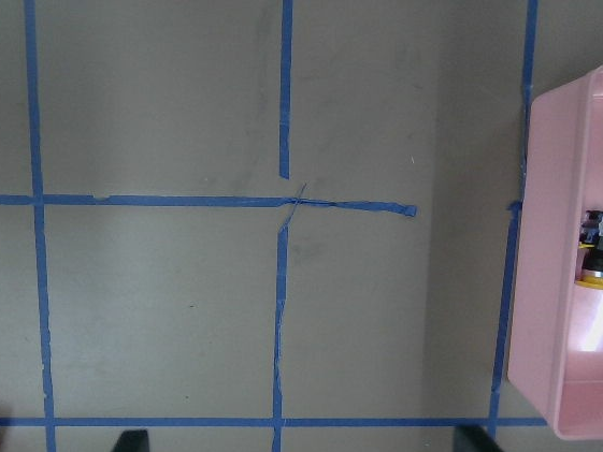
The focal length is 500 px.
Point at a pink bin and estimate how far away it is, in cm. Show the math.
Pixel: (556, 343)
Opposite edges: (555, 89), (555, 433)
Apparent size = 433 - 89 = 344 px
Physical size ≈ 30.7 cm
Depth = focal length · physical size / apparent size = 500 · 30.7 / 344 = 44.6 cm
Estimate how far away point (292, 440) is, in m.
0.547
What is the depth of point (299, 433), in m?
0.545
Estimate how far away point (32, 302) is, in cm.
51.5
